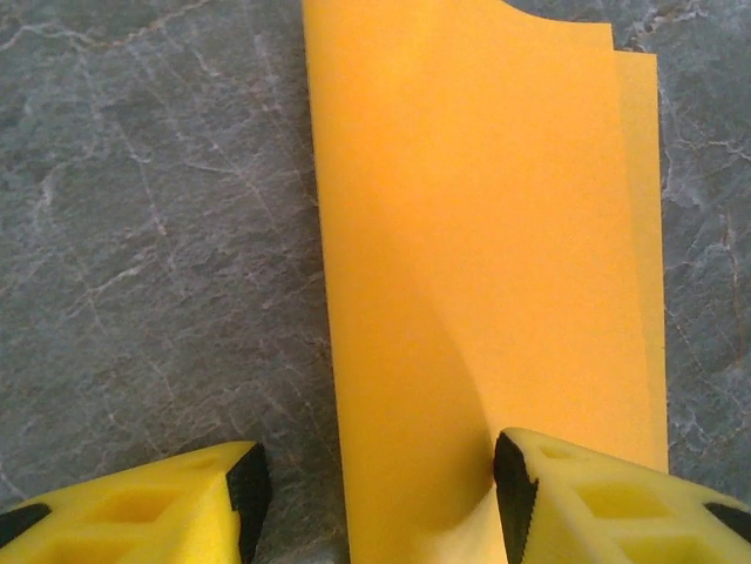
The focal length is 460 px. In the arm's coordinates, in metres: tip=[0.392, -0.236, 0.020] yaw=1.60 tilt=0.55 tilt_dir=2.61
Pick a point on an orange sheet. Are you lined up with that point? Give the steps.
Orange sheet: pixel (491, 288)
Going straight down, the gripper lands at: (375, 453)
Gap right in the picture ≈ 0.027 m
Gap up in the picture ≈ 0.033 m
Picture right, in the arm's axes = (cos(yaw), sin(yaw)) = (cos(1.60), sin(1.60)) = (-0.029, 1.000)
Picture up, in the arm's axes = (-sin(yaw), cos(yaw)) = (-1.000, -0.029)
Move = gap right · picture right + gap up · picture up = 0.027 · (-0.029, 1.000) + 0.033 · (-1.000, -0.029) = (-0.034, 0.026) m
New position = tip + move = (0.392, -0.236) + (-0.034, 0.026) = (0.358, -0.210) m
Length of the move = √((-0.034)² + 0.026²) = 0.043 m
Lined up (within 0.02 m)? 0.043 ≥ 0.02, so no
